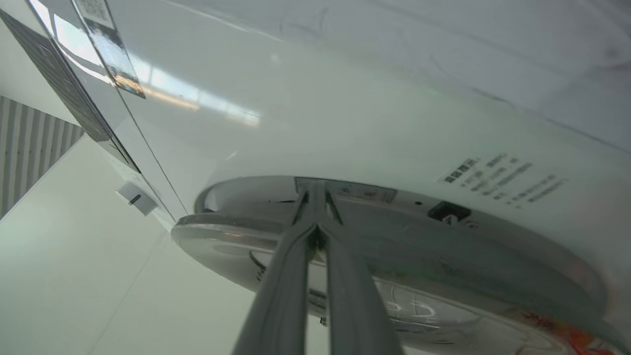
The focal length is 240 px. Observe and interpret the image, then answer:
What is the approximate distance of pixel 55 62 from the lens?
0.148 m

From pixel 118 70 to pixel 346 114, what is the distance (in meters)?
0.124

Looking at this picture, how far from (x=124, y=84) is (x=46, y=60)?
0.079 m

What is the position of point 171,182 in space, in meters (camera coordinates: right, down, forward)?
(-0.136, 0.007, 0.229)

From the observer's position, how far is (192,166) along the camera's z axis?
0.181m

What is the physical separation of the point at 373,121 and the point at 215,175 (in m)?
0.125

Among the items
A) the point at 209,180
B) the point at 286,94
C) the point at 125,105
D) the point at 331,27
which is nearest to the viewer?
the point at 331,27

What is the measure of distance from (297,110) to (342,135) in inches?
0.90

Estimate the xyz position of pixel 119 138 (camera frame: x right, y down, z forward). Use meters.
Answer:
(-0.167, -0.031, 0.204)

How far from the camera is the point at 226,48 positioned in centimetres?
9.2

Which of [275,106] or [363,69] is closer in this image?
[363,69]

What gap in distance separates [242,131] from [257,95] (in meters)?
0.028

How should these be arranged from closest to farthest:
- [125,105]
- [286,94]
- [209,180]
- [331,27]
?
[331,27] < [286,94] < [125,105] < [209,180]

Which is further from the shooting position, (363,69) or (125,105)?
(125,105)

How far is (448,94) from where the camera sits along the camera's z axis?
8.3cm

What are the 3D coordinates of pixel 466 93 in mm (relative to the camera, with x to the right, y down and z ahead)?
(52, -28, 81)

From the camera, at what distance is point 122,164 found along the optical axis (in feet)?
0.853

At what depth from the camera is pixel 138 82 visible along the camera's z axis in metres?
0.128

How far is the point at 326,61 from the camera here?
3.37 inches

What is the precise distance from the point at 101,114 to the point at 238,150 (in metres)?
0.129

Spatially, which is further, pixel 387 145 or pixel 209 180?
pixel 209 180

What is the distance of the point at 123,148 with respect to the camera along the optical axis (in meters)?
0.216

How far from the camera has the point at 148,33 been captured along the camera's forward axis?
0.098m
